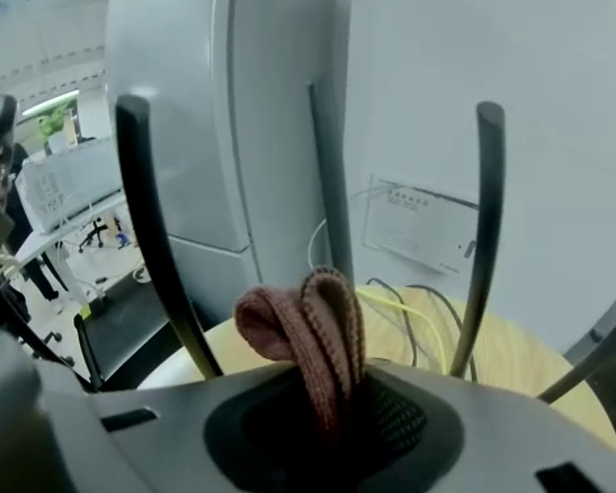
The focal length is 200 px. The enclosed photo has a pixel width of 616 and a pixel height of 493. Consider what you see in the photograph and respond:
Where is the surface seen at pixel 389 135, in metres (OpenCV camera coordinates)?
(0.186, -0.267, 0.409)

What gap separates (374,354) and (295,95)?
23.27 inches

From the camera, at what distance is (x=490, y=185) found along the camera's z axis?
0.205 feet

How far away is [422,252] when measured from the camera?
462 mm

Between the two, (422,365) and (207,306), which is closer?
(422,365)

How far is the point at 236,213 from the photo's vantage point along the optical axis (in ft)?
1.27

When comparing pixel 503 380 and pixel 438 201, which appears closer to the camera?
pixel 503 380

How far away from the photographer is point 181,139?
32.9 cm

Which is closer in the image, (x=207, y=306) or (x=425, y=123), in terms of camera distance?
(x=425, y=123)

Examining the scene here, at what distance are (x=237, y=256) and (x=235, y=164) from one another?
0.628 ft

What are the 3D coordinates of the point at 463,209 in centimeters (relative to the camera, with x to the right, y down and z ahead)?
(34.8, -9.0, 36.1)

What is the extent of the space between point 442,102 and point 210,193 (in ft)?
1.67

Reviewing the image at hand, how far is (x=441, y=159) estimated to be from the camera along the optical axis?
36.0 cm

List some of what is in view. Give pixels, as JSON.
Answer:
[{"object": "folded brown cloth", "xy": [312, 315]}]

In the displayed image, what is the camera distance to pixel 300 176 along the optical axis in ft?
1.99

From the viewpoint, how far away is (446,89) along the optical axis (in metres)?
0.29

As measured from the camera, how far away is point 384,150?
43.2cm

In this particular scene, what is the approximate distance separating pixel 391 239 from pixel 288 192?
0.32 m
